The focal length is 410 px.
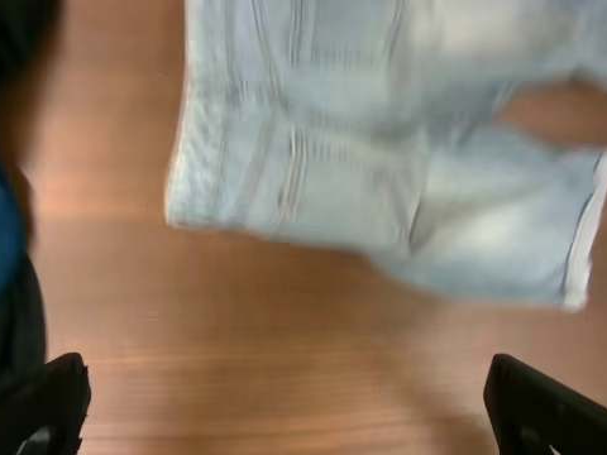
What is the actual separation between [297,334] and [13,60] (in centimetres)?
35.6

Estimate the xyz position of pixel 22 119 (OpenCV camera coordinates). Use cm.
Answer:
(-25.0, -9.6, 35.4)

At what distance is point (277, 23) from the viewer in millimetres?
402

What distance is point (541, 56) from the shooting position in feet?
1.58

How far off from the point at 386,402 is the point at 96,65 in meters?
0.46

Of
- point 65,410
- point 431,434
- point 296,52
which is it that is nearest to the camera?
point 65,410

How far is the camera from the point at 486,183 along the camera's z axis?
47.8 cm

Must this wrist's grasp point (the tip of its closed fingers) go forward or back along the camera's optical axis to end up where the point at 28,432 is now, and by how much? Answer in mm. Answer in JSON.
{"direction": "back", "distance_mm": 22}

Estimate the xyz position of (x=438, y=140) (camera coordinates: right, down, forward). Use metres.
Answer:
(0.148, -0.096, 0.458)

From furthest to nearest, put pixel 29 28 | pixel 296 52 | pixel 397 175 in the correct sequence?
pixel 397 175 → pixel 296 52 → pixel 29 28

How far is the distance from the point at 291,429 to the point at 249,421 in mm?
48

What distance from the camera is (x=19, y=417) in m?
0.07

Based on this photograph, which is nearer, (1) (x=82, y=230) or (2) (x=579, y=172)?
(1) (x=82, y=230)

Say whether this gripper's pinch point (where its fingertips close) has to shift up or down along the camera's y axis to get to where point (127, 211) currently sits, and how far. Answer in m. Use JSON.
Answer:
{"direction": "up", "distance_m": 0.049}

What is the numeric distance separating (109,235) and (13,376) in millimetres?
153

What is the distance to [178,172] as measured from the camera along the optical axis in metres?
0.39

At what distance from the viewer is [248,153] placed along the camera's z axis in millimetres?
407

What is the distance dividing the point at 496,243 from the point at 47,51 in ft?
1.66

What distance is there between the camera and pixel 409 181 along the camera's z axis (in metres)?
0.45

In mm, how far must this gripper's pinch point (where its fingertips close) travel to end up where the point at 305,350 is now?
360

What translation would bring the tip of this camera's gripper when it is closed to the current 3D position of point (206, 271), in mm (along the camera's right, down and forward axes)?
(-93, 10, 312)

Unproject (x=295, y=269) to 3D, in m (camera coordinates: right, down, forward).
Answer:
(-0.009, 0.044, 0.430)

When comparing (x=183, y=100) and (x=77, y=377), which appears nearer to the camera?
(x=77, y=377)

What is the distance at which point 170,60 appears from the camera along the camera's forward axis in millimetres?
381

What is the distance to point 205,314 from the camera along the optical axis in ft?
1.35

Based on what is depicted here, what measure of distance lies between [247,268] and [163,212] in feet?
0.32

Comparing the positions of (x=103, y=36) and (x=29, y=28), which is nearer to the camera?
(x=29, y=28)
